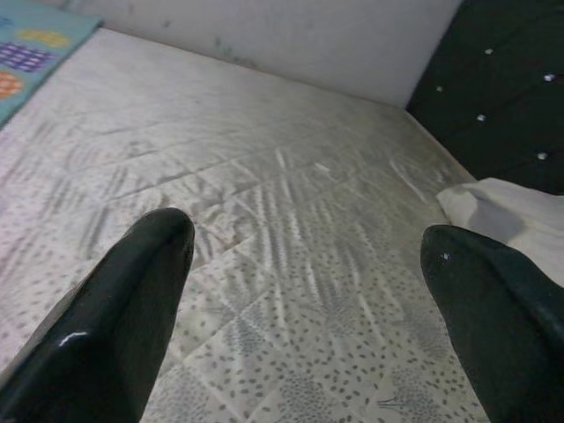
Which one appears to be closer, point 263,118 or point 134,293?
point 134,293

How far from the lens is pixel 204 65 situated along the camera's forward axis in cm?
116.8

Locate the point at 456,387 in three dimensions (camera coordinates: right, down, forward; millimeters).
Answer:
(234, 240, 491)

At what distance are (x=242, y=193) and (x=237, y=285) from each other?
223 mm

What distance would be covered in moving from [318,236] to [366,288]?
0.415ft

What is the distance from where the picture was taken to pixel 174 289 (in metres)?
0.09

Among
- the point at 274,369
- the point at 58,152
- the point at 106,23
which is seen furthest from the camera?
the point at 106,23

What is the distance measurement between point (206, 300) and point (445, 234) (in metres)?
0.42

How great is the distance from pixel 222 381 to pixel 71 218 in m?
0.31

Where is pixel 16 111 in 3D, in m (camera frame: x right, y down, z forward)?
(-0.494, -0.184, 0.658)

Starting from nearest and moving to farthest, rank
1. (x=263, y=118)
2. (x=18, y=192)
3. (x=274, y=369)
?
1. (x=274, y=369)
2. (x=18, y=192)
3. (x=263, y=118)

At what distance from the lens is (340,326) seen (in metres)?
0.51

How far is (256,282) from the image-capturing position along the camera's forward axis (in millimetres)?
523

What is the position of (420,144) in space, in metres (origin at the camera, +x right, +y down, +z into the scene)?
(0.463, -0.228, 1.230)

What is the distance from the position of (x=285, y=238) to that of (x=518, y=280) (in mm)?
554

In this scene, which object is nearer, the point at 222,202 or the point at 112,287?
the point at 112,287

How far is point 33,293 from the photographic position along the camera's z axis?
409 millimetres

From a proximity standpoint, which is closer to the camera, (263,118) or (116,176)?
(116,176)

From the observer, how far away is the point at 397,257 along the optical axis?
26.87 inches

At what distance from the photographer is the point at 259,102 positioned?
106.3cm

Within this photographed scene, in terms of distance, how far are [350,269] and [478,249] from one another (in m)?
0.54

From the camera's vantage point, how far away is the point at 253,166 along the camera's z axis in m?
0.77

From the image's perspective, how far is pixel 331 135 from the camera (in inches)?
41.20
